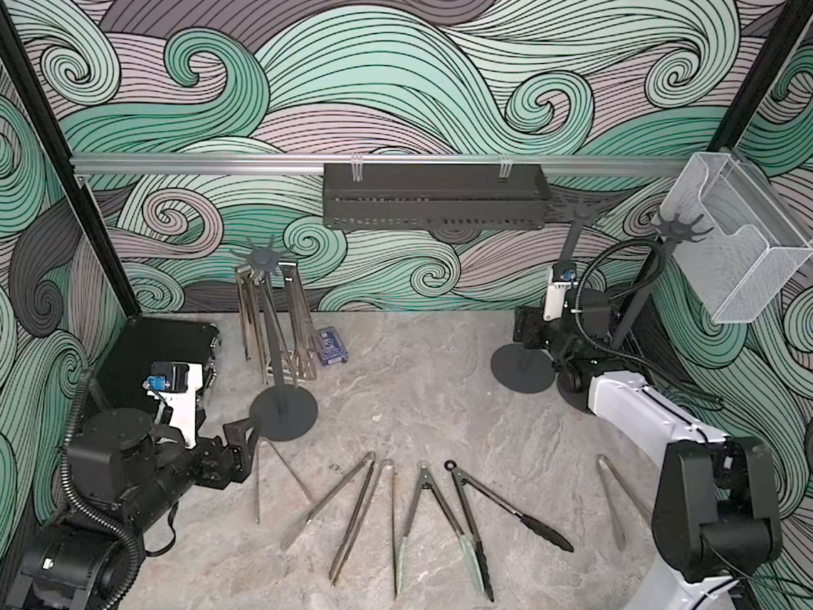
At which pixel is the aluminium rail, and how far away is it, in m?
(558, 162), 0.965 m
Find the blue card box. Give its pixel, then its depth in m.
(332, 350), 1.144 m
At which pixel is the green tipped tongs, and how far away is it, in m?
(425, 483), 0.949 m
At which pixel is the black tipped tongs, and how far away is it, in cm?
(465, 482), 95.2 cm
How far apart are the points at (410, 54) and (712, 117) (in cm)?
55.2
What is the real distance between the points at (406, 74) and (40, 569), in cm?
85.5
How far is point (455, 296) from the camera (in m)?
1.25
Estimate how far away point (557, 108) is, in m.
0.91
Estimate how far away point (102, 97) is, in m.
0.90
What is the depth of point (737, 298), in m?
0.78
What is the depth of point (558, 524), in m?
0.91
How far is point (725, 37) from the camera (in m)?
0.82
